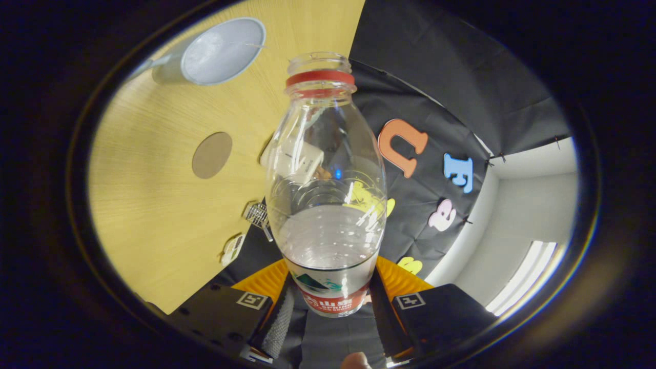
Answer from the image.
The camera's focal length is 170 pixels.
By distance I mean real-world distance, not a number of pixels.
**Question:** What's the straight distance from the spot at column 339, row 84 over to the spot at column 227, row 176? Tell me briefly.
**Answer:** ~43.0 cm

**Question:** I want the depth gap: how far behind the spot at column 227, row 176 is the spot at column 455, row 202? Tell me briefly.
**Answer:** Looks like 67.8 cm.

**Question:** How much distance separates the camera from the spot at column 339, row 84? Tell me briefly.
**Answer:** About 6.9 cm from the camera.

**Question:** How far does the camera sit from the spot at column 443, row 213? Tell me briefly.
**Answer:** I'd say 104.4 cm.

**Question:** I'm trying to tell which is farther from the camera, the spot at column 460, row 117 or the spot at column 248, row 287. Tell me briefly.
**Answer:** I think the spot at column 460, row 117.

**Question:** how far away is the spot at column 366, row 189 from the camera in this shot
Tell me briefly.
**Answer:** Approximately 7.9 cm.

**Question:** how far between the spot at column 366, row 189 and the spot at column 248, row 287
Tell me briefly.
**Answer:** The distance is about 10.3 cm.

